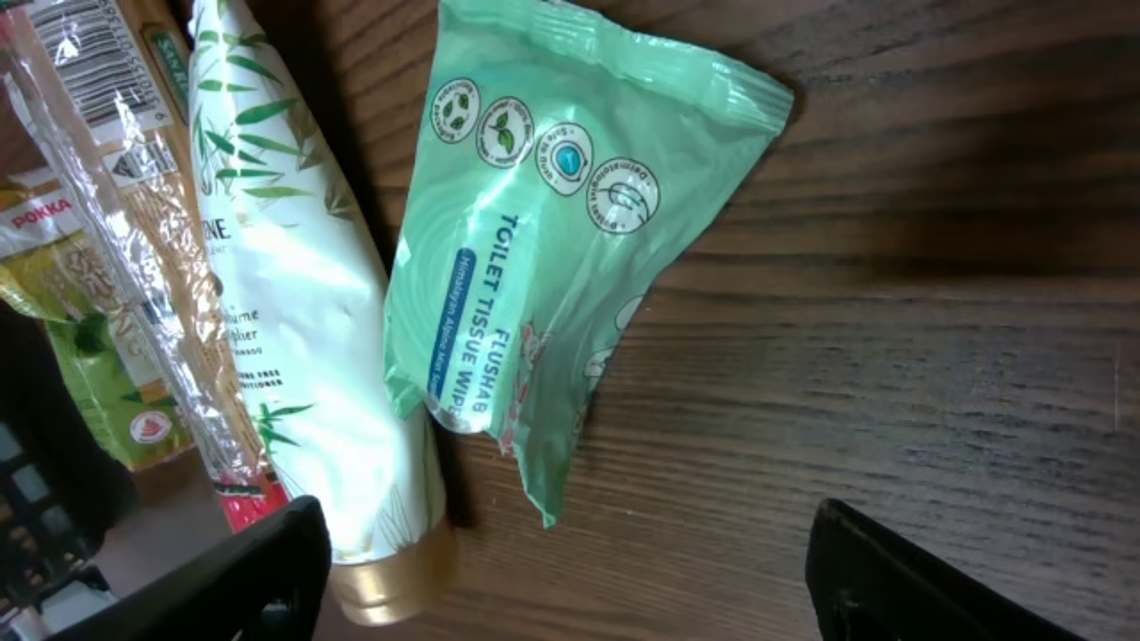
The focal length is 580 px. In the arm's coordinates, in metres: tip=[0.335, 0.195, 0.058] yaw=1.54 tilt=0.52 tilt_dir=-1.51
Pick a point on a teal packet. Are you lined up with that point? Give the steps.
Teal packet: at (599, 127)
Going straight down, the gripper lands at: (695, 351)
Offset right in the image ≈ -0.018 m
Offset up in the image ≈ 0.056 m
Image right, in the arm's axes = (cos(yaw), sin(yaw)) = (cos(1.54), sin(1.54)) = (0.031, 1.000)
Image up, in the arm's axes = (-sin(yaw), cos(yaw)) = (-1.000, 0.031)
Move = offset right × image right + offset up × image up = -0.018 × (0.031, 1.000) + 0.056 × (-1.000, 0.031) = (-0.057, -0.016) m
New position = tip + move = (0.335, 0.195) + (-0.057, -0.016) = (0.278, 0.179) m
Distance to move = √((-0.057)² + (-0.016)²) = 0.059 m
Lined up (within 0.02 m)? 0.059 ≥ 0.02, so no
